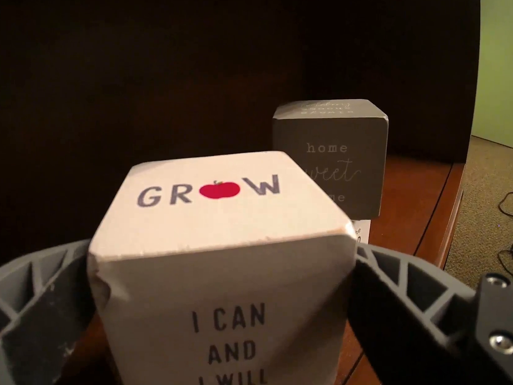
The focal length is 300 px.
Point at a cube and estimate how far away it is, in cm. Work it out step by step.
Position in the image: (221, 259)
Opposite edges: (93, 295), (352, 269)
Size in the image = sqrt((352 - 93)^2 + (295 - 269)^2) = 260 px
Actual size ≈ 7.4 cm
Depth = focal length * actual size / size in the image = 300 * 7.4 / 260 = 8.5 cm
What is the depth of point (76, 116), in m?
0.293
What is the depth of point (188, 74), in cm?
38.4
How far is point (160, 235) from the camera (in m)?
0.084
